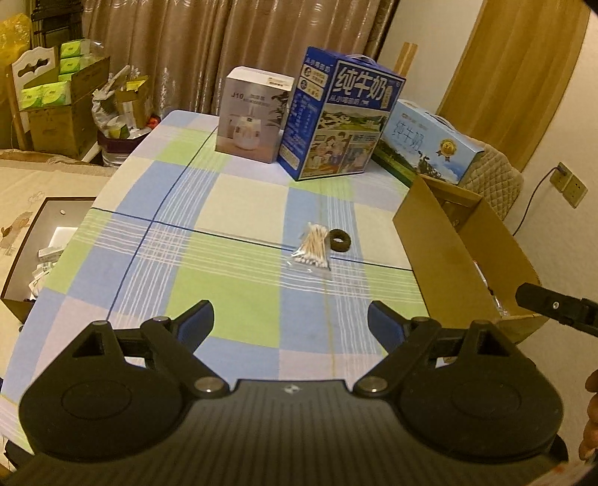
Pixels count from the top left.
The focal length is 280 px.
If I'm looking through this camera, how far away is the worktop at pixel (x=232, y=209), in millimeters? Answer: The worktop at pixel (x=232, y=209) sits about 492 mm away.
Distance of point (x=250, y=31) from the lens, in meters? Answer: Looks like 1.236 m.
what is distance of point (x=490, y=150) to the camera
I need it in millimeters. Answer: 752 mm from the camera.
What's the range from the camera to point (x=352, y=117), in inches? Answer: I'd estimate 21.5 in.
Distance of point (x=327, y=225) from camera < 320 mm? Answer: No
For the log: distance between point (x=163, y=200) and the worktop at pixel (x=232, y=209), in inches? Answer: Approximately 5.1 in.
